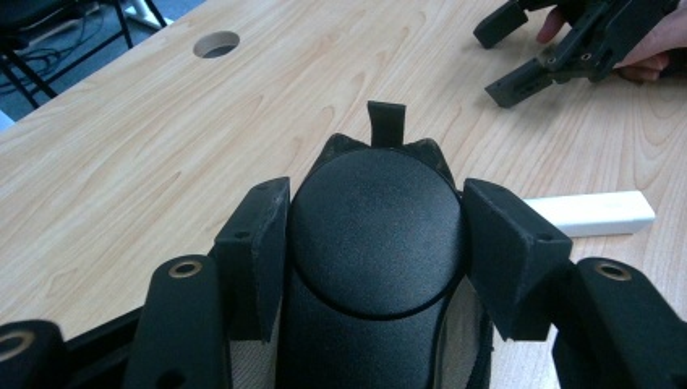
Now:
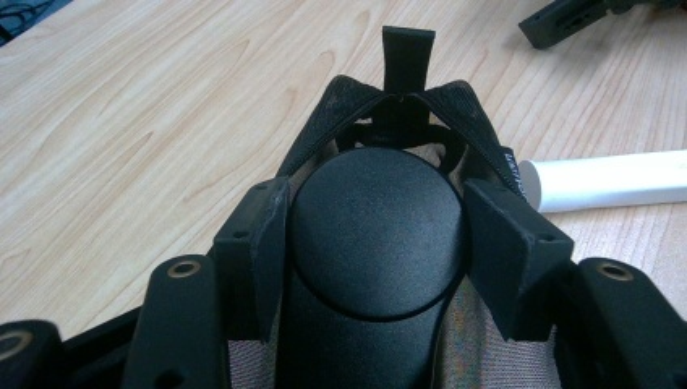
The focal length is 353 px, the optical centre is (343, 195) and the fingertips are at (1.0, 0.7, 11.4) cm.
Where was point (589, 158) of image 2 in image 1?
[542, 197]
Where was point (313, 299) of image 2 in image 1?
[313, 298]
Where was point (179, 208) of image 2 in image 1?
[202, 236]
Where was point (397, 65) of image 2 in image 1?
[380, 129]
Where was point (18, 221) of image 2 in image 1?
[66, 245]
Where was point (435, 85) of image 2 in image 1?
[413, 139]
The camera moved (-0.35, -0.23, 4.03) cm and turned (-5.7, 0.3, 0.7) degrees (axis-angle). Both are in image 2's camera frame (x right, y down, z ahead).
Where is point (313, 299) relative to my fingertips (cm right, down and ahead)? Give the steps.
Match in image 1: (313, 298)
Lens distortion: small
With the camera's turn undone = (313, 298) rotated by (5.7, -0.3, -0.7) degrees = (313, 261)
Parallax in y = 261 - 299 = -38 px
Pixels from centre = 261 - 195 = 66 px
Depth = (focal length * move down - pixels from centre * move ahead) / parallax = (353 * (-0.23) - 66 * 4.03) / (-38) = (-81.19 - 265.98) / (-38) = -347.17 / (-38) = 9.1 cm
Right of the camera = (x - centre x) * depth / focal length = (313 - 343) * 9.1 / 353 = -0.8 cm
Down from the camera = (y - centre y) * depth / focal length = (299 - 195) * 9.1 / 353 = 2.7 cm
From the fingertips = (right, down, depth) - fingertips = (-0.8, 2.7, 9.1) - (1.0, 0.7, 11.4) = (-1.8, 2.0, -2.3) cm
Between the fingers? maybe
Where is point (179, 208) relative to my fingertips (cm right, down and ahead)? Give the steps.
Match in image 1: (202, 236)
Lens distortion: small
With the camera's turn undone = (202, 236) rotated by (5.7, -0.3, -0.7) degrees = (201, 202)
Parallax in x = 201 - 179 = 22 px
Pixels from centre = 201 - 343 = -142 px
Depth = (focal length * move right - pixels from centre * move ahead) / parallax = (353 * (-0.35) - (-142) * 4.03) / 22 = (-123.55 - (-572.26)) / 22 = 448.71 / 22 = 20.4 cm
Right of the camera = (x - centre x) * depth / focal length = (179 - 343) * 20.4 / 353 = -9.5 cm
Down from the camera = (y - centre y) * depth / focal length = (208 - 195) * 20.4 / 353 = 0.8 cm
From the fingertips = (right, down, depth) - fingertips = (-9.5, 0.8, 20.4) - (1.0, 0.7, 11.4) = (-10.5, 0.1, 9.0) cm
Between the fingers? no
